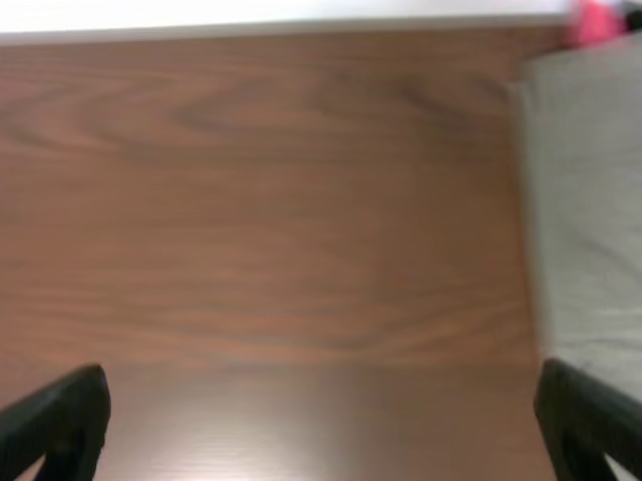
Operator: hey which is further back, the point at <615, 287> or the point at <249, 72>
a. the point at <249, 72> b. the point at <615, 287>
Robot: a
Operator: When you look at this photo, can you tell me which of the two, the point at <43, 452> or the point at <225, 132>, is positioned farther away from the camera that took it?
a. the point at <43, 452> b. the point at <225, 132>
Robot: b
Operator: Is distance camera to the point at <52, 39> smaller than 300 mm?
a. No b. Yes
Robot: a
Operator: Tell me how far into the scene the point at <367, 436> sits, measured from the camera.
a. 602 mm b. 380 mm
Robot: b
